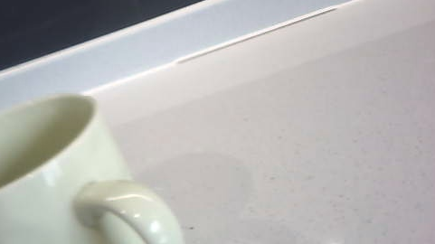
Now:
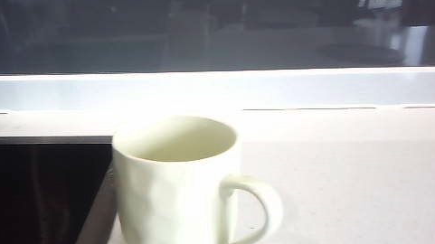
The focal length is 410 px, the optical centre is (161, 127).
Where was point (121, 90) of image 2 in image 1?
[31, 84]
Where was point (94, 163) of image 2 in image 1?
hidden
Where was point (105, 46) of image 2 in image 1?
out of view
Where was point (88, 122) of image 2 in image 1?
hidden
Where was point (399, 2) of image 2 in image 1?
out of view
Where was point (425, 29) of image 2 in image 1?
out of view
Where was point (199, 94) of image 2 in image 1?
[123, 59]
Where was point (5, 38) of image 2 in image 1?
out of view
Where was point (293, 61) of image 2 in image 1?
out of view
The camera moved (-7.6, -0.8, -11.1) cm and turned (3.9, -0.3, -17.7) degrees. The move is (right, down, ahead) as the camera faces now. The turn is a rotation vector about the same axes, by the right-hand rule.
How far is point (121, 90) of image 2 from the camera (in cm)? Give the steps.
Same point in image 1: (31, 84)
Lens distortion: small
Without the rotation = (31, 84) rotated by (-3.9, 0.3, 17.7) degrees = (49, 75)
Disparity in x = 49 - 121 = -72 px
Pixels from centre = 49 - 161 = -112 px
Depth = (focal length × move right - pixels from centre × move ahead) / disparity = (410 × (-7.6) - (-112) × (-11.1)) / (-72) = (-3116 - 1243.2) / (-72) = -4359.2 / (-72) = 60.5 cm
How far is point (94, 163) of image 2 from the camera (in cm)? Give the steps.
Same point in image 1: hidden, so can't triangulate
Estimated depth ≈ 50.7 cm
